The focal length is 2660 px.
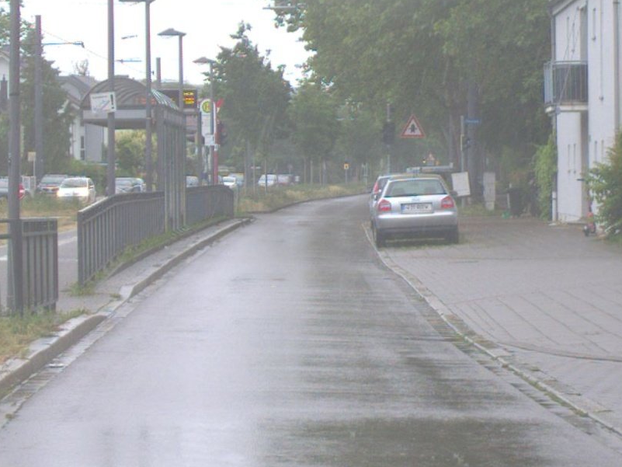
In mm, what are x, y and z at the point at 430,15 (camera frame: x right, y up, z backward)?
(3422, 6191, -75999)

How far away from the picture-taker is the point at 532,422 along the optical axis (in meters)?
16.5

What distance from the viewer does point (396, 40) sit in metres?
77.7

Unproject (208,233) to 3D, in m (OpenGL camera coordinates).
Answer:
(-2.10, 0.00, -54.58)

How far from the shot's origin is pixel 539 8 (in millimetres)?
75825

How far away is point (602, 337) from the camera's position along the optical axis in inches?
935

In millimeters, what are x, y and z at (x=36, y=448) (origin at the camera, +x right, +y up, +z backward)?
(-1483, -1151, -14358)

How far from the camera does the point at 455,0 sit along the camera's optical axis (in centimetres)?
7500

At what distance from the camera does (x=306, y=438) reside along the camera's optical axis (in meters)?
15.1

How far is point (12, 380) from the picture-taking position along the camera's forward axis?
1626 cm

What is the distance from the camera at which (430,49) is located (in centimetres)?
7768

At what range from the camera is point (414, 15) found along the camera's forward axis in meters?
75.7
